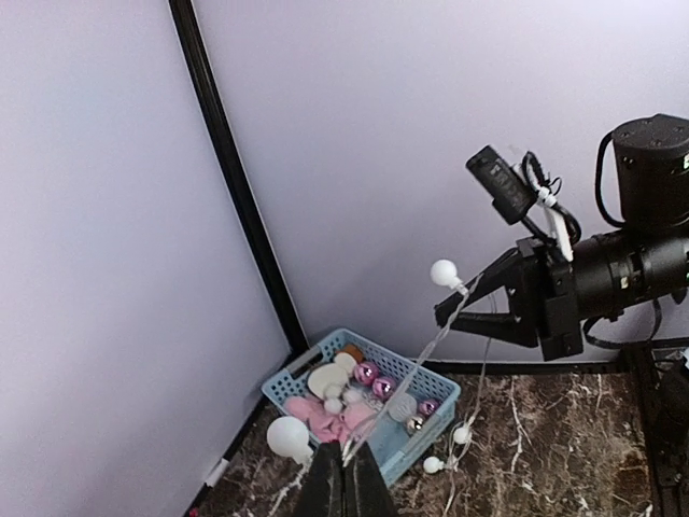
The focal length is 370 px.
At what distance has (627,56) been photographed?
1.122 ft

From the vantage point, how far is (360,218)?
0.655 m

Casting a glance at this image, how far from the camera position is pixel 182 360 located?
1.877ft

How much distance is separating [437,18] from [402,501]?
2.284 ft

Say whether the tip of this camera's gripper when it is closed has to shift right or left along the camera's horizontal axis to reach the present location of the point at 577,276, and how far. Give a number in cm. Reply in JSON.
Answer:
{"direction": "right", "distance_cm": 15.8}

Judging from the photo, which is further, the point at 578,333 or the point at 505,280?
the point at 505,280

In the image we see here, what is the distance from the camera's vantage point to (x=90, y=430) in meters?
0.397

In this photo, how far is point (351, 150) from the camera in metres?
0.592

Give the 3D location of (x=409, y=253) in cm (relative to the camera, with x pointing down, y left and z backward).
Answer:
(-1.1, -13.3, -65.5)

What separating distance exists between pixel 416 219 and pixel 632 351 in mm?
504

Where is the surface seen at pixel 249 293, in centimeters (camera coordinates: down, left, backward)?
(7.0, 17.8, -74.7)

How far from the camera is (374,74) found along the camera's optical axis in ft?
1.675

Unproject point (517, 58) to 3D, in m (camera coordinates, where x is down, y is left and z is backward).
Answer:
(-0.277, -0.251, -0.416)

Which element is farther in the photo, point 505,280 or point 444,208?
point 444,208

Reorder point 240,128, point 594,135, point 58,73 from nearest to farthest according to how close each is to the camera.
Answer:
point 58,73 < point 594,135 < point 240,128

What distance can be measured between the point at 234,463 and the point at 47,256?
471 millimetres

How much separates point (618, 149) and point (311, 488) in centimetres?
23.4

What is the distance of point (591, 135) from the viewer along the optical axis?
0.424 meters

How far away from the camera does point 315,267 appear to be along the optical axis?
2.484ft

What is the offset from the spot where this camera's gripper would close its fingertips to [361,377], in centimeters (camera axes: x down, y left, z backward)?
(16.8, -4.6, -58.1)

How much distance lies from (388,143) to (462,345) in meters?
0.428

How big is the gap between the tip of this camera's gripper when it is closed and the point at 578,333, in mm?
183

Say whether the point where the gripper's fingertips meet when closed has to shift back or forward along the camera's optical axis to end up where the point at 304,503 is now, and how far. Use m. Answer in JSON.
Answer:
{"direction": "back", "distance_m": 0.030}

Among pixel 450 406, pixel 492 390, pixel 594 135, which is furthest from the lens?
pixel 492 390

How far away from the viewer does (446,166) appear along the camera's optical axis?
54.4cm

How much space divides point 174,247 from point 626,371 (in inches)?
33.13
